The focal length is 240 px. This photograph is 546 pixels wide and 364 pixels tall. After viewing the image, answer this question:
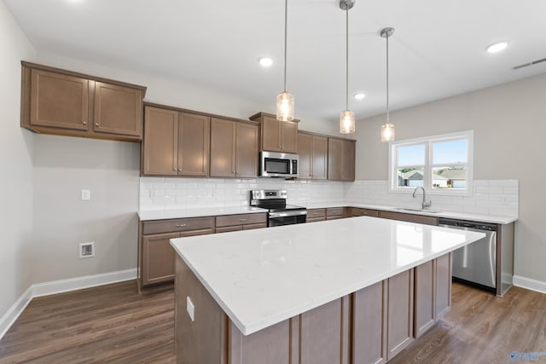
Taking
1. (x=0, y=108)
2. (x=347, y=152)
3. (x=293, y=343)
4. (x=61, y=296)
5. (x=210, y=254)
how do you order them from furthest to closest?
(x=347, y=152)
(x=61, y=296)
(x=0, y=108)
(x=210, y=254)
(x=293, y=343)

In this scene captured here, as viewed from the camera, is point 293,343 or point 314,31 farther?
point 314,31

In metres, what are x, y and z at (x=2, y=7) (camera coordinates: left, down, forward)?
(2.08, -1.35, 1.86)

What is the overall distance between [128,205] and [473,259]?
4.36 metres

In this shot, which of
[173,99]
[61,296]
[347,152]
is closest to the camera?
[61,296]

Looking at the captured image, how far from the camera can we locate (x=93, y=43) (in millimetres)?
2424

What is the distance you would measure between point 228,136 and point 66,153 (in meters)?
1.87

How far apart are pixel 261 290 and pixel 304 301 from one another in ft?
0.57

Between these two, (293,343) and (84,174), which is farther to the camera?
(84,174)

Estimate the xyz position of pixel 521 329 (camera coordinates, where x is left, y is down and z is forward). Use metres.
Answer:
(-2.19, 1.30, 2.13)

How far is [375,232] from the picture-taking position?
1962mm

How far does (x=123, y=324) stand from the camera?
7.00ft

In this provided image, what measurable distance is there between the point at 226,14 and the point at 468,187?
12.6 ft

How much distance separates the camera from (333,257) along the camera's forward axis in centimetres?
132

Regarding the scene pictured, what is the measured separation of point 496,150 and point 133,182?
4.81 m

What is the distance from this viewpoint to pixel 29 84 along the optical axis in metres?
2.25

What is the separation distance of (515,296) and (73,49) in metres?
5.57

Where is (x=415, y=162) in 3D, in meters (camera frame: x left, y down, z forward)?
(-2.48, -0.34, 4.19)

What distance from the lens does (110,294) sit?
2.67 metres

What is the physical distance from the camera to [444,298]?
1.98 metres

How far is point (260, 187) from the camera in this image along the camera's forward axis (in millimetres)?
4137

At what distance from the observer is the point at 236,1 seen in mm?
1872

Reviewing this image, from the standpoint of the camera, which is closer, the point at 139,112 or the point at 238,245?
the point at 238,245
